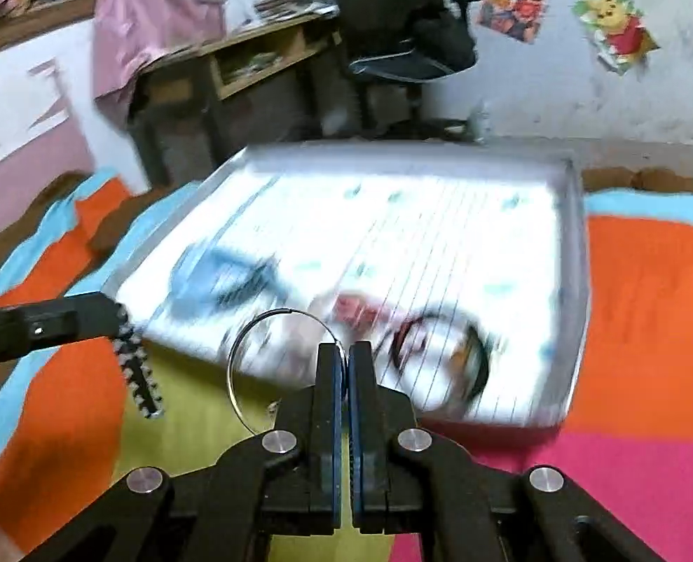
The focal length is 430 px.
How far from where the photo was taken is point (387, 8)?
1.447 meters

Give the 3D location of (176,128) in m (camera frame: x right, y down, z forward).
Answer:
(-0.504, -0.446, 1.150)

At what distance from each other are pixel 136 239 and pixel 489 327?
0.553 meters

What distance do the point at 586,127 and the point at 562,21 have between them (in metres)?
0.502

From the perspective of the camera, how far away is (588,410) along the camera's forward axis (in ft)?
0.669

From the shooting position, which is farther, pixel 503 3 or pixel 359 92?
pixel 359 92

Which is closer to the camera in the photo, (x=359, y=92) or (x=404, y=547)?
(x=404, y=547)

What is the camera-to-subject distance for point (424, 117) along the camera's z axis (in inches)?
76.98

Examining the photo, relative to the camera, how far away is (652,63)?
1.346 meters

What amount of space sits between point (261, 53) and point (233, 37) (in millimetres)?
196

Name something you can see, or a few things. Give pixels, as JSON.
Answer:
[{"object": "wire ring", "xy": [263, 368]}]

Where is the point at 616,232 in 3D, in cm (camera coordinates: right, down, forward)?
(21.1, -3.4, 28.8)

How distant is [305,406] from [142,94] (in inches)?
48.18

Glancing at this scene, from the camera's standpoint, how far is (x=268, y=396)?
25.1 cm

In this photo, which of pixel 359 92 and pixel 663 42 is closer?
pixel 663 42

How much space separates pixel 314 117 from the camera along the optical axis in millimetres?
2136

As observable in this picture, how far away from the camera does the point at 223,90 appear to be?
1011 millimetres

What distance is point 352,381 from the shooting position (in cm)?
10.2
